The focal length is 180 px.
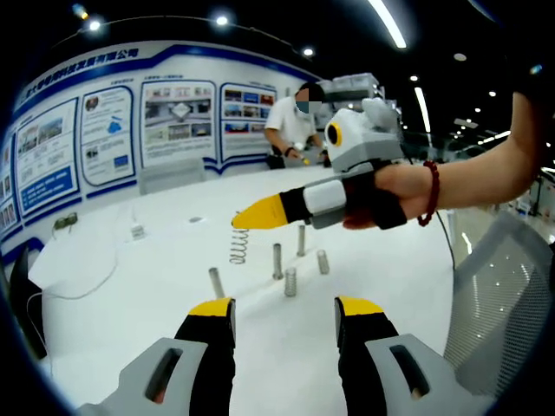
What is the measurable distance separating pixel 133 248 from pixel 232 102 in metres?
2.360

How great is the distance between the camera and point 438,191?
142 mm

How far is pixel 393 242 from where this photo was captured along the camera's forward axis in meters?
0.355

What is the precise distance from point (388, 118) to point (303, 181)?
33.12 inches

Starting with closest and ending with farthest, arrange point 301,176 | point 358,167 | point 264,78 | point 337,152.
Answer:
1. point 358,167
2. point 337,152
3. point 301,176
4. point 264,78

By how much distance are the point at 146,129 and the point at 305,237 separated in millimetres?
2090

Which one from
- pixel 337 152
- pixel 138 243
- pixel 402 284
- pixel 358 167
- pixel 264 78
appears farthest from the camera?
pixel 264 78

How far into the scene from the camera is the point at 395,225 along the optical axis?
0.578ft

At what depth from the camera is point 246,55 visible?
75.45 inches

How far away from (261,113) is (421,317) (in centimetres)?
283.0

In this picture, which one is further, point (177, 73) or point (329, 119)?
point (329, 119)

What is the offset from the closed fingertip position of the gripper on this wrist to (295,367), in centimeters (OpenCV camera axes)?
(1.0, 9.4, 1.7)

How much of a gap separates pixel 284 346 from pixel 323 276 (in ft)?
0.443

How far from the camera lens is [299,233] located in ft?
1.023

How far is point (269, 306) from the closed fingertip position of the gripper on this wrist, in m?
0.121

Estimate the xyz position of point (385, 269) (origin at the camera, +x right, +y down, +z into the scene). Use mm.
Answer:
(179, 99, 270)

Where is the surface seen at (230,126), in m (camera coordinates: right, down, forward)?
(-0.678, -1.142, 2.173)

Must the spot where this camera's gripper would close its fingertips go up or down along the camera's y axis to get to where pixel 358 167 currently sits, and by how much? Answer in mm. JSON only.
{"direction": "up", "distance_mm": 97}

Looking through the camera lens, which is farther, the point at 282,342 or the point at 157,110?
the point at 157,110

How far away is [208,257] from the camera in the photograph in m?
0.317

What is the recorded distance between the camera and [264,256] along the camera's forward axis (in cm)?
32.8

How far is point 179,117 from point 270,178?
154.6 centimetres

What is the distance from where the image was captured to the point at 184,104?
165.4cm

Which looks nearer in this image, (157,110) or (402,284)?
(402,284)

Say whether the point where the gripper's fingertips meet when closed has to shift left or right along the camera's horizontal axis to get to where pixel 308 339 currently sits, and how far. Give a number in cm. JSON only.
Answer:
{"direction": "right", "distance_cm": 2.6}

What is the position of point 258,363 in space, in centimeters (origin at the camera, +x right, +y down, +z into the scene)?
(-2.3, 15.1, 13.7)

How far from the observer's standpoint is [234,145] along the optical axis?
7.591 ft
